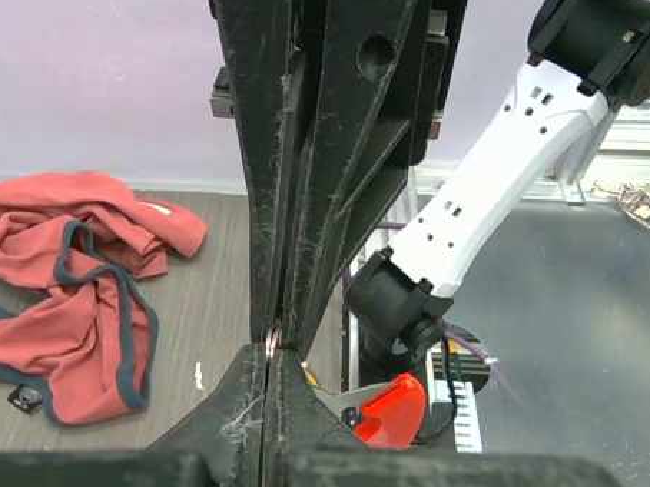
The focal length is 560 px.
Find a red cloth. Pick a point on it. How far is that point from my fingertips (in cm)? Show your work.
Where the fingertips would meet: at (262, 358), depth ≈ 14.9 cm
Red cloth: at (65, 235), depth ≈ 61.6 cm
Ahead = object depth - fingertip depth = 61.6 - 14.9 = 46.7 cm
Right of the fingertips ≈ -22.4 cm
Down from the fingertips ≈ -8.2 cm
Distance = sqrt(ahead^2 + right^2 + down^2) = sqrt(46.7^2 + (-22.4)^2 + (-8.2)^2) = 52.4 cm
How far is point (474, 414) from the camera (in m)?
0.561
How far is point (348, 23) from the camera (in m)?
0.124
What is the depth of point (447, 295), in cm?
47.6
